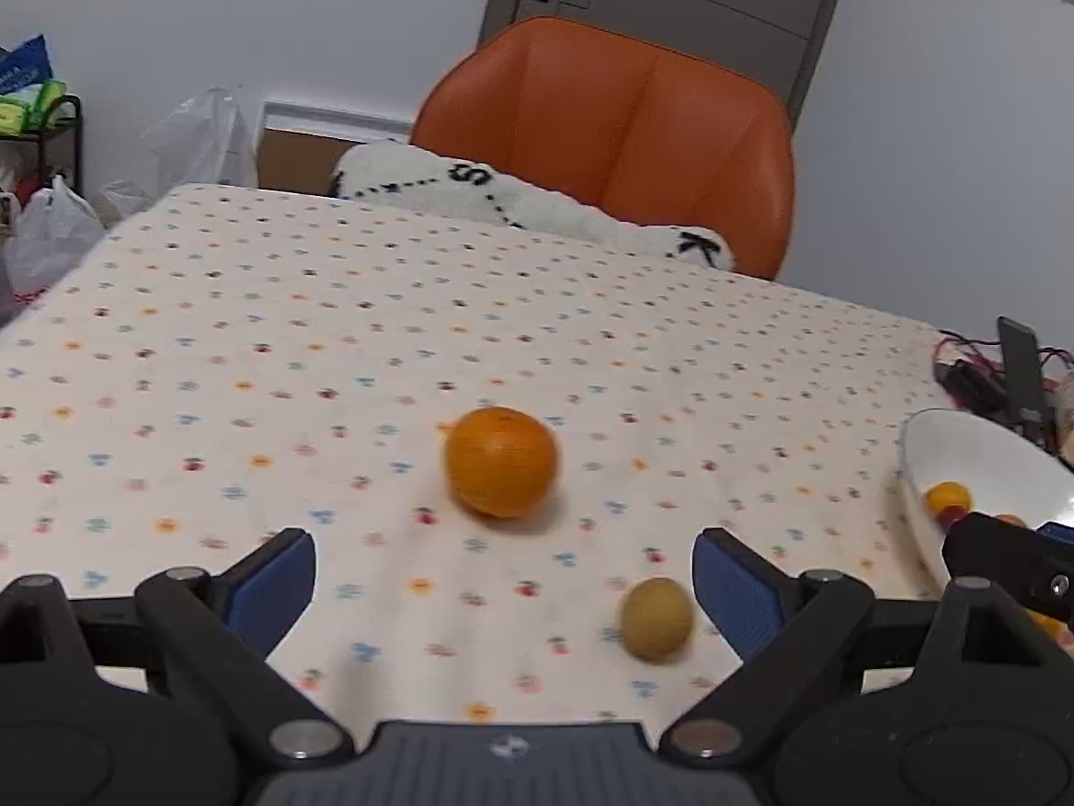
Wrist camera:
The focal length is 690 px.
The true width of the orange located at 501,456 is 4.1 cm.
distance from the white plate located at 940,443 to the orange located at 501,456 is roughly 26.9 cm
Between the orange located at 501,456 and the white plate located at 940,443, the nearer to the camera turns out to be the orange.
